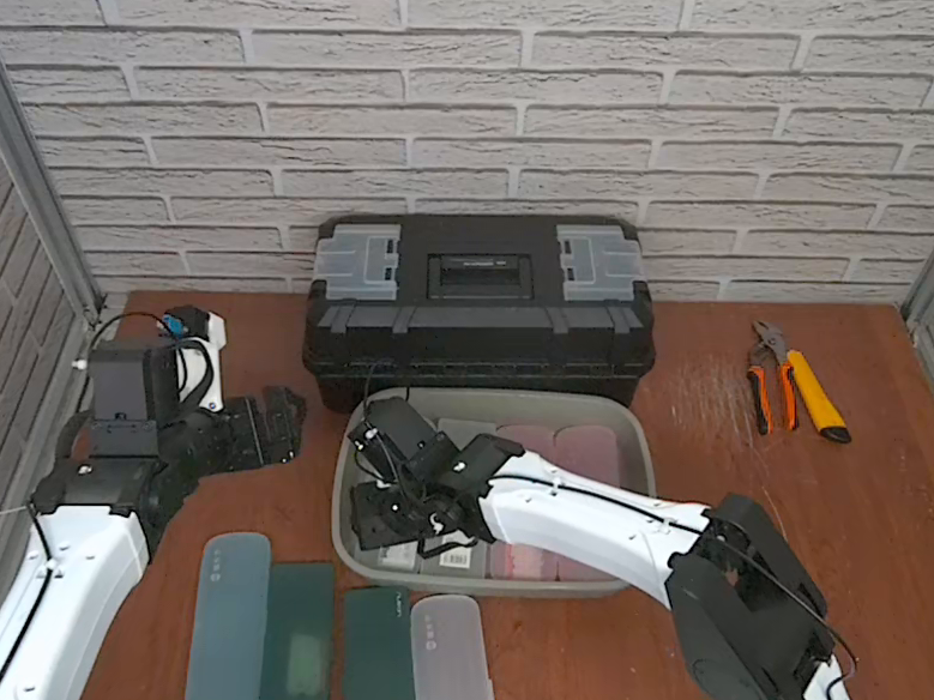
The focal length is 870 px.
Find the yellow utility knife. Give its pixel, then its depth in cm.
(830, 424), 109.1 cm
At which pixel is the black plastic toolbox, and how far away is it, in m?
(411, 302), 0.987 m
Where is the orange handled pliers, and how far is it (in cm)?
(773, 345), 118.5 cm
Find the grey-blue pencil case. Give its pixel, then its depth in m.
(228, 638), 0.906 m
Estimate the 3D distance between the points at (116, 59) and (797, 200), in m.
0.86
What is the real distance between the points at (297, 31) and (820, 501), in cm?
80.8
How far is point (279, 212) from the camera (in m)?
1.16
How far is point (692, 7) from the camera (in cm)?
94.0
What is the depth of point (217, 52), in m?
0.98
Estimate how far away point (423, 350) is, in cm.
100.7
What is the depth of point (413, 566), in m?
0.95
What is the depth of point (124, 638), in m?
0.93
